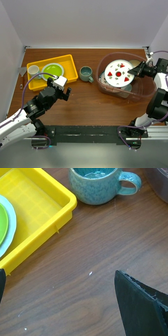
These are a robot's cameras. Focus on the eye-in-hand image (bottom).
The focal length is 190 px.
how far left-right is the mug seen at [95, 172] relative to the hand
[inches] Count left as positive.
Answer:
-2.7
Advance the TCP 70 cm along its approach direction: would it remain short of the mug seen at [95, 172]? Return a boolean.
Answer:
False
